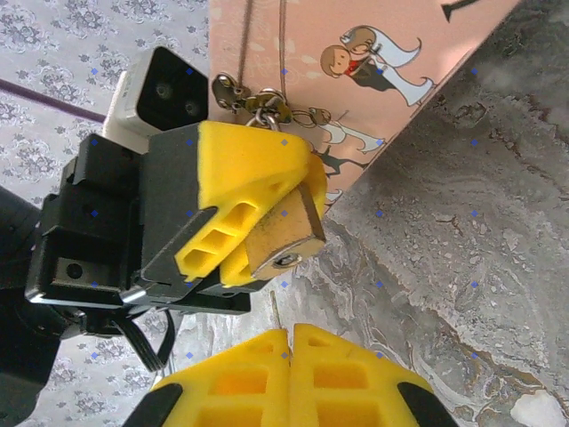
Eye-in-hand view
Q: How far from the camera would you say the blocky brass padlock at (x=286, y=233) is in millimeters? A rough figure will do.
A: The distance from the camera to the blocky brass padlock at (x=286, y=233) is 119 millimeters.
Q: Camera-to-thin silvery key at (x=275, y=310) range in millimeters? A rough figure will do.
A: By my estimate, the thin silvery key at (x=275, y=310) is 344 millimeters from the camera.
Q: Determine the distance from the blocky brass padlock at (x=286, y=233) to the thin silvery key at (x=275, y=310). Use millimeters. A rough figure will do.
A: The estimated distance from the thin silvery key at (x=275, y=310) to the blocky brass padlock at (x=286, y=233) is 243 millimeters.
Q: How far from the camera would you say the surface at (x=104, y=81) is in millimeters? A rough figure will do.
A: The range from the camera to the surface at (x=104, y=81) is 528 millimeters.
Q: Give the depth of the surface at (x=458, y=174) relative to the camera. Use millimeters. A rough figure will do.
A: The distance between the camera and the surface at (x=458, y=174) comes out to 205 millimeters.
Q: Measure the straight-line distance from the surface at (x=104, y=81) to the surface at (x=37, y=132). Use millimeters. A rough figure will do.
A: As the crow flies, the surface at (x=104, y=81) to the surface at (x=37, y=132) is 122 millimeters.
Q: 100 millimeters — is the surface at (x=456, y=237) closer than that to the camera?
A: No
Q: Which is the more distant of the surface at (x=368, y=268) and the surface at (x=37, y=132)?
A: Of the surface at (x=368, y=268) and the surface at (x=37, y=132), the one farther from the camera is the surface at (x=37, y=132).
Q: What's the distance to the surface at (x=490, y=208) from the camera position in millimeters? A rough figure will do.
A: The distance between the lens and the surface at (x=490, y=208) is 181 millimeters.
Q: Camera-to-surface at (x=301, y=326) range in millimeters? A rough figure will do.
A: In camera coordinates, the surface at (x=301, y=326) has a depth of 89 millimeters.
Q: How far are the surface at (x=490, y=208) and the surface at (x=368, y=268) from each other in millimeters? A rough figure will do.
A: Going straight from the surface at (x=490, y=208) to the surface at (x=368, y=268) covers 92 millimeters.
